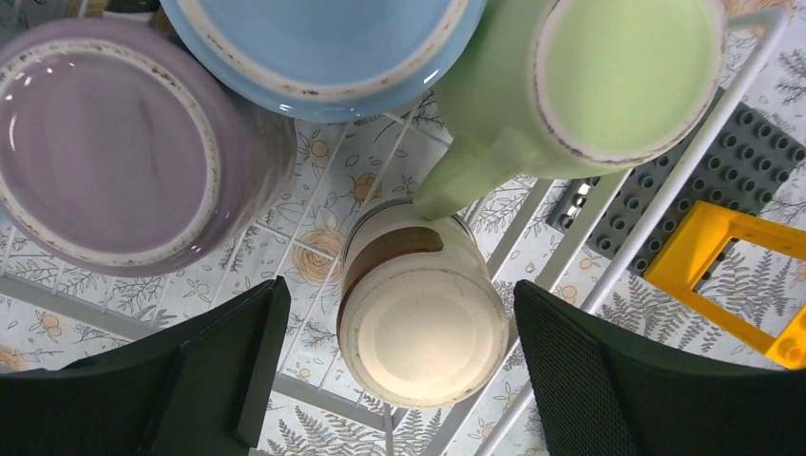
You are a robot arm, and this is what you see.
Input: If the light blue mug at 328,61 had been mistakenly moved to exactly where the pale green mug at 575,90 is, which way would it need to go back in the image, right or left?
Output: left
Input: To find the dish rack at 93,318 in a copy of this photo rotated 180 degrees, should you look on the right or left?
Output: right
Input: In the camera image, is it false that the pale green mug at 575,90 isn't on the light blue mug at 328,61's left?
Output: no
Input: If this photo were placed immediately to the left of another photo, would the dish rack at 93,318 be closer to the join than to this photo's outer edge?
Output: no
